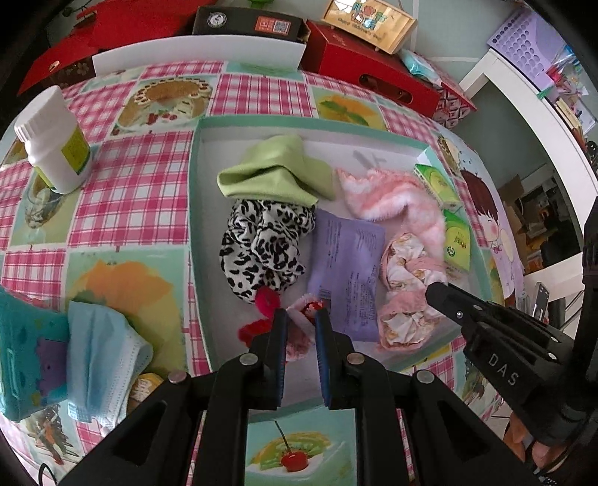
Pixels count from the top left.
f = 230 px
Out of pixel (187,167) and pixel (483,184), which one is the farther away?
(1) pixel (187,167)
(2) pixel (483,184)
(2) pixel (483,184)
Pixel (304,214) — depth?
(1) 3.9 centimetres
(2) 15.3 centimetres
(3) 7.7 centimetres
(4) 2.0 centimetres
(2) 15.3 centimetres
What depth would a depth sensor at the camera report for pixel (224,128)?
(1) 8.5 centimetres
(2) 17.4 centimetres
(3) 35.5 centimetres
(2) 17.4 centimetres
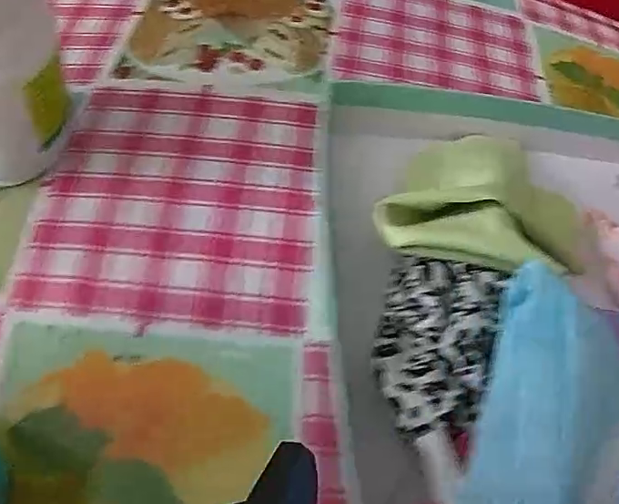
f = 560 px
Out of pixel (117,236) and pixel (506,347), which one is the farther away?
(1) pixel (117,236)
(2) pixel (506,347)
(1) pixel (117,236)
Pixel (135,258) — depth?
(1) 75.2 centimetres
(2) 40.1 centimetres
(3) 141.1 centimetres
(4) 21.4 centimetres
(4) 21.4 centimetres
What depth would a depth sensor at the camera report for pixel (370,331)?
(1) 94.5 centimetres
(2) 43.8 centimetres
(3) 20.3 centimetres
(3) 20.3 centimetres
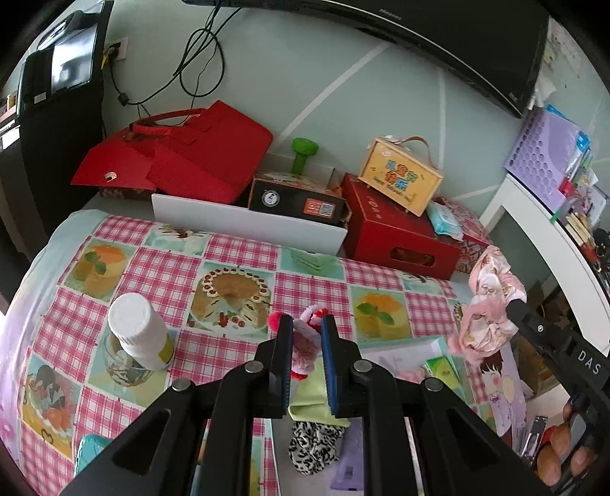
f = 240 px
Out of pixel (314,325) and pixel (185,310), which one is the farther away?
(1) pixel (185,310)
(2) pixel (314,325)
(1) pixel (185,310)
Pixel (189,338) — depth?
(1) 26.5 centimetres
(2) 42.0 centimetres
(1) 26.5 centimetres
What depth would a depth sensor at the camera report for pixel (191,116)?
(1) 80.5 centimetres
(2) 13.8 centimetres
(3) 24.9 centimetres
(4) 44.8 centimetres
(4) 44.8 centimetres
